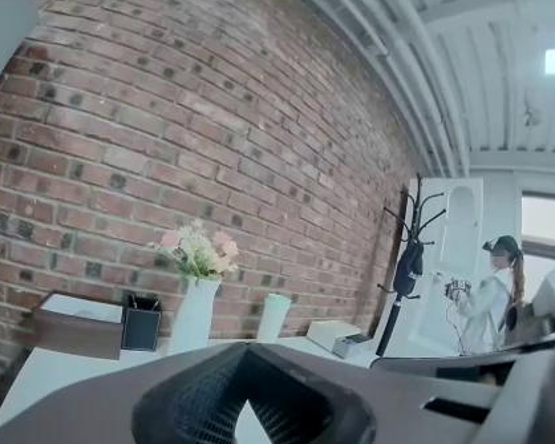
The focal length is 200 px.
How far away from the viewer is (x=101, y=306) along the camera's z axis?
0.337m

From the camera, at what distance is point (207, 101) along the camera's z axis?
551 millimetres

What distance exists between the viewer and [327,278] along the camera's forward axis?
0.952m

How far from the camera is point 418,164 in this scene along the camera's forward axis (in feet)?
6.241

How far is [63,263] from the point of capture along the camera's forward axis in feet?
1.023

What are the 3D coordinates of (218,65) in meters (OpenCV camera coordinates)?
(-0.171, -0.521, 0.565)

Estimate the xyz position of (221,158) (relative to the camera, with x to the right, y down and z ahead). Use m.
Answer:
(-0.166, -0.195, 0.586)

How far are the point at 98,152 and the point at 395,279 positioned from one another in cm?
142.7

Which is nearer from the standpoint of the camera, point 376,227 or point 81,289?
point 81,289

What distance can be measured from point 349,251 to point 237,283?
68.0cm

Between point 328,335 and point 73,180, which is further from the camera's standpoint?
point 328,335

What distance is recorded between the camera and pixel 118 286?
0.402m

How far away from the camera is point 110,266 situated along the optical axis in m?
0.392

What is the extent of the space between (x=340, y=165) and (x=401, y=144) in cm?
99.9

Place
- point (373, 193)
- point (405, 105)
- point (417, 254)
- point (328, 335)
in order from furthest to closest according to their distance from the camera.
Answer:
point (405, 105) → point (373, 193) → point (417, 254) → point (328, 335)

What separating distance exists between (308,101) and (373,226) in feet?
2.682

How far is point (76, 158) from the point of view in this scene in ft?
1.095

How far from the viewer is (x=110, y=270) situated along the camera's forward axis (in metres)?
0.391

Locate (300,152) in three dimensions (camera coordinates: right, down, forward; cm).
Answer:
(9.6, -27.8, 80.0)

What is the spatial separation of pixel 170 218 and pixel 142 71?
0.436 metres

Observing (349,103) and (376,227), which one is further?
(376,227)

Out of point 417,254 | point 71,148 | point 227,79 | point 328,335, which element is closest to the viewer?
point 71,148

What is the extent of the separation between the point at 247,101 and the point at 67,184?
59.4 centimetres
